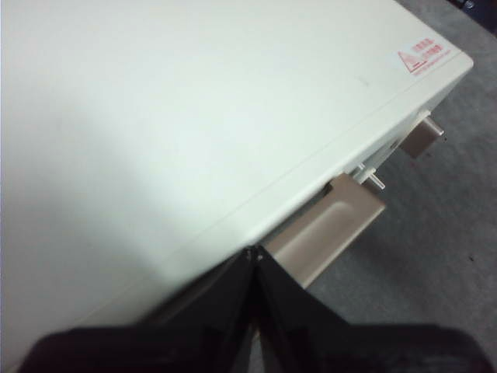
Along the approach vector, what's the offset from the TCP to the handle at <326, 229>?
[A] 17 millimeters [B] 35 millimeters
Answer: B
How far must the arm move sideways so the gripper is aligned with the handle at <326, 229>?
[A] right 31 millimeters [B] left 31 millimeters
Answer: A
